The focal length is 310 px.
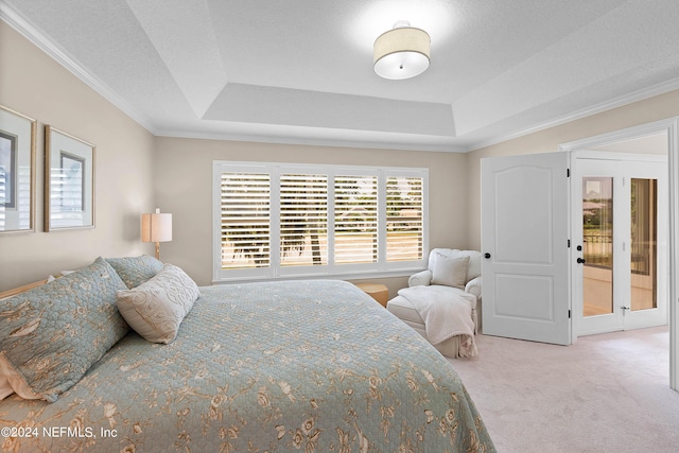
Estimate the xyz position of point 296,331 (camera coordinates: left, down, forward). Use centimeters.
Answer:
(23, 57, 168)

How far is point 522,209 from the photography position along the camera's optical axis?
348cm

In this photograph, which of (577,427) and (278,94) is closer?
(577,427)

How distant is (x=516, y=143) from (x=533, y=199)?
92 cm

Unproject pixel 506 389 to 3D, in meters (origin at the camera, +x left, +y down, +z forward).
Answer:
(-1.33, 1.30, 2.45)

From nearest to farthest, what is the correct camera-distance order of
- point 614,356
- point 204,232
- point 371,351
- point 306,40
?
1. point 371,351
2. point 306,40
3. point 614,356
4. point 204,232

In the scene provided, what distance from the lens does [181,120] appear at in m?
3.37

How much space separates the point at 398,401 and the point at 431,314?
2044 millimetres

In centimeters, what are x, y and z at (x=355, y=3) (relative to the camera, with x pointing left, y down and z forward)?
(-11, -144, 199)

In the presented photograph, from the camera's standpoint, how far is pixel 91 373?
1.22 metres

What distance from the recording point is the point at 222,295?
2375mm

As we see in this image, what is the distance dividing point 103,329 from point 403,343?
1378 mm

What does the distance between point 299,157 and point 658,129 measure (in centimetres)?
355

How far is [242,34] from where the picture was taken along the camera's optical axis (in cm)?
230

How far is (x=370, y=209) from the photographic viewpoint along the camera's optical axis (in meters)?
4.43

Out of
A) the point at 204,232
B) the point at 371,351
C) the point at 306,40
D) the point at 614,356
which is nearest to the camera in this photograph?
the point at 371,351

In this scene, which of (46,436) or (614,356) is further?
(614,356)

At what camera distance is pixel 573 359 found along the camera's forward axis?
296cm

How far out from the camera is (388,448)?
119 cm

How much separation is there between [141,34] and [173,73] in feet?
1.69

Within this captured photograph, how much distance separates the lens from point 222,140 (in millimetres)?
3910

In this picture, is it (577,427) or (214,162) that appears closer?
(577,427)

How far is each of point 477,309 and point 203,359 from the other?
338cm
